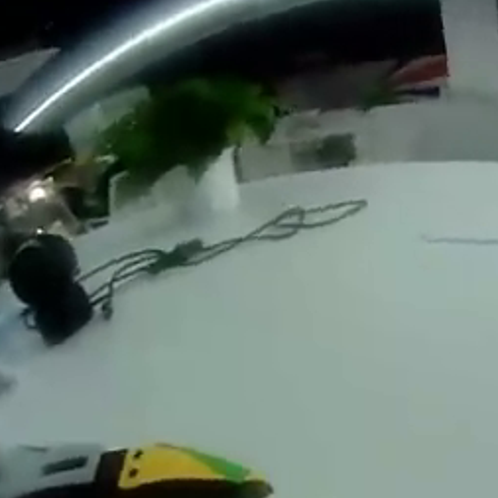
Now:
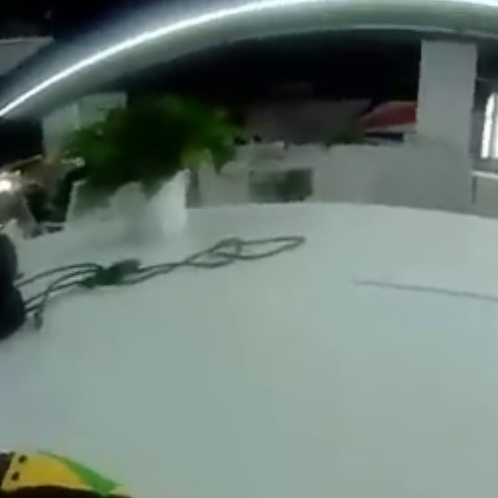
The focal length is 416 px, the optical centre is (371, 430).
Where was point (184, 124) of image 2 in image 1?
[218, 104]
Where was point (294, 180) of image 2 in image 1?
[332, 146]
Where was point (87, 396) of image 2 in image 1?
[176, 380]
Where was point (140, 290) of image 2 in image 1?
[206, 269]
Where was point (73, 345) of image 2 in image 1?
[150, 331]
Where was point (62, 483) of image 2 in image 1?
[190, 474]
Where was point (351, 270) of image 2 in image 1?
[423, 228]
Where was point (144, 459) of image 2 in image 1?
[253, 437]
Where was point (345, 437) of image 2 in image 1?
[458, 397]
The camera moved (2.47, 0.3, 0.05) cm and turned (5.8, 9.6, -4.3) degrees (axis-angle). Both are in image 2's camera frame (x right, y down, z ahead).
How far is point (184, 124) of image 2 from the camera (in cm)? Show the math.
In image 1: (218, 104)
Lens distortion: too large to triangulate
Depth by eye: about 51.3 cm
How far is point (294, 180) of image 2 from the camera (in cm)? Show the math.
In image 1: (332, 146)
Lens distortion: too large to triangulate
Depth by eye: about 245.5 cm
